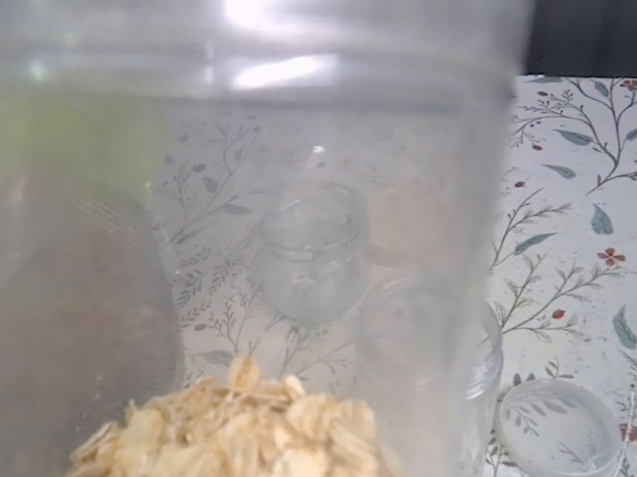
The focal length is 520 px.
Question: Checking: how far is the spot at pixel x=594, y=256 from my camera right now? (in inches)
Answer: 16.7

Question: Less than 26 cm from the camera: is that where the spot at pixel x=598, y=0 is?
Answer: no

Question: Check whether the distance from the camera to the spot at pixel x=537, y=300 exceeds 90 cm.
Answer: no

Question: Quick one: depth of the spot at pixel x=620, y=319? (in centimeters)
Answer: 38.2

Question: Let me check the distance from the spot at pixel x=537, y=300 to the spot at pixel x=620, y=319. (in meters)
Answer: 0.044

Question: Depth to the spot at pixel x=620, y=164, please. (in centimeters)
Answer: 48.9

